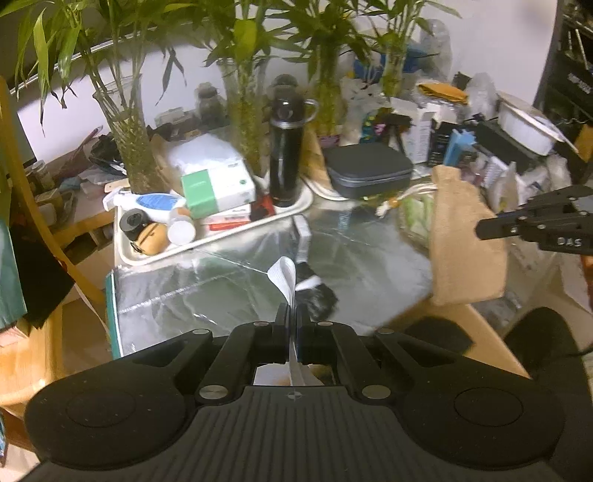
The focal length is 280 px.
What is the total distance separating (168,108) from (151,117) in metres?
0.081

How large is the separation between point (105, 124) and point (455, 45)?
169.3cm

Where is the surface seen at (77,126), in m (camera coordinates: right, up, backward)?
(-0.844, 0.468, -0.746)

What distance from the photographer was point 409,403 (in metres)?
0.053

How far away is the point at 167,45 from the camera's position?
417 mm

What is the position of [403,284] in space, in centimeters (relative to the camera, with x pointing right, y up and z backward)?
(20.6, -7.1, -48.9)

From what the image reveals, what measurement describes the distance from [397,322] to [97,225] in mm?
871

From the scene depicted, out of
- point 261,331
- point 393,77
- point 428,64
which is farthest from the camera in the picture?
point 428,64

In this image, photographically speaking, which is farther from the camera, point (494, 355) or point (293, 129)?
point (293, 129)

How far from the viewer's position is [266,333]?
10.3 cm

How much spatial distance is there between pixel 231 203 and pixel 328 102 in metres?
0.376

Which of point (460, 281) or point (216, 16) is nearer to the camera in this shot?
point (460, 281)

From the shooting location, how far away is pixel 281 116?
444 mm

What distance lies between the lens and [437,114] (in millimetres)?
630

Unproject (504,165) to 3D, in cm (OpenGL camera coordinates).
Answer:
(62.1, 24.0, -61.3)

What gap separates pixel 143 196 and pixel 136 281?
0.658ft

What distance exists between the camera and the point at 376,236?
0.565 m

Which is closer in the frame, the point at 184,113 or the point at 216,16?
the point at 216,16

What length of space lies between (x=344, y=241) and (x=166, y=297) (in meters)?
0.358

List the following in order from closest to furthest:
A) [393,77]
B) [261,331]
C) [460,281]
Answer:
[261,331] < [460,281] < [393,77]

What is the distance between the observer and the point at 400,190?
626 mm

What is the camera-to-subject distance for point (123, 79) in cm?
36.7

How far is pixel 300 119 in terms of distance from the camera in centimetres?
45.6
